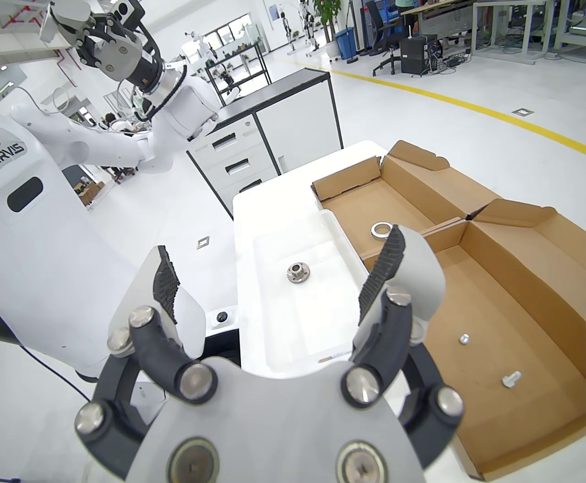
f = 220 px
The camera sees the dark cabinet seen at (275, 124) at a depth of 1.0 m.
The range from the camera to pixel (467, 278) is 0.4 m.
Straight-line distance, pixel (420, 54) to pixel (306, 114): 3.1 m.
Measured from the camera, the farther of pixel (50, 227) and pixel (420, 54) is pixel (420, 54).
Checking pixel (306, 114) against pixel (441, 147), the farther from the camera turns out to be pixel (441, 147).
